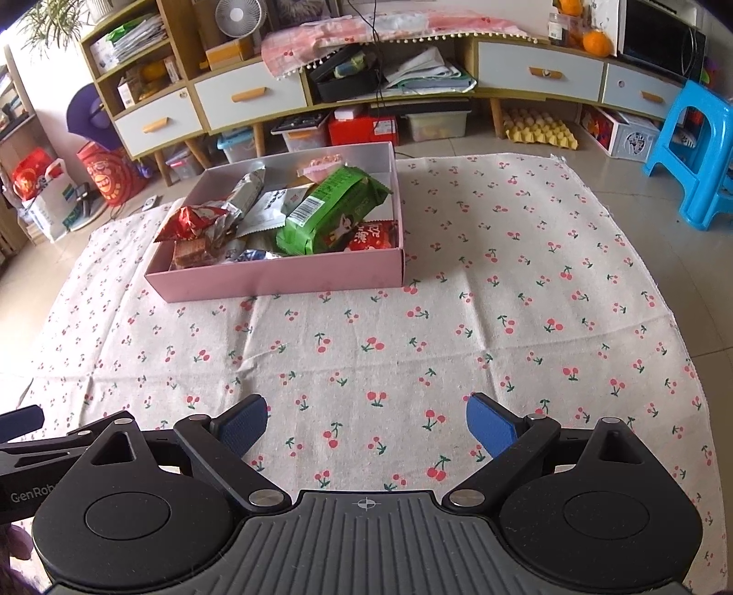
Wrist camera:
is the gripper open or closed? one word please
open
What depth does the camera see the spot at pixel (252, 255) at?
28.3 cm
Can you tell if pixel (419, 223) is more than 20 cm away from the camera? Answer yes or no.
Yes
camera to the green packet at pixel (335, 211) distance pls
28.2 cm
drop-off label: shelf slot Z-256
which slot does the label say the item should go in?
shelf slot Z-256
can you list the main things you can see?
box of packets, patterned tablecloth, drawers, stool, fan, gripper
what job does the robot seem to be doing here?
it seems to be sorting or picking snack packets at a box on a table.
Measure the cherry-print cloth at pixel (458, 321) to the pink box at pixel (284, 277), straight line.
15.0 cm
